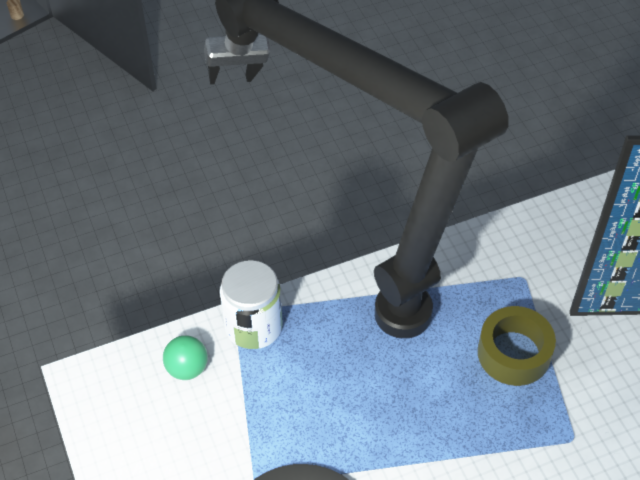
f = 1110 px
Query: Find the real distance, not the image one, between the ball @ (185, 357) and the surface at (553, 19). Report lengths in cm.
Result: 195 centimeters.
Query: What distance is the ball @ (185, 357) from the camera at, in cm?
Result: 162 centimeters.
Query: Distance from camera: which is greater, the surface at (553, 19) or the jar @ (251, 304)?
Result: The surface at (553, 19).
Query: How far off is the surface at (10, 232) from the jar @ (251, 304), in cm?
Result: 132 centimeters.
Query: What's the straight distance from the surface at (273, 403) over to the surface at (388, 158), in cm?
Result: 133 centimeters.
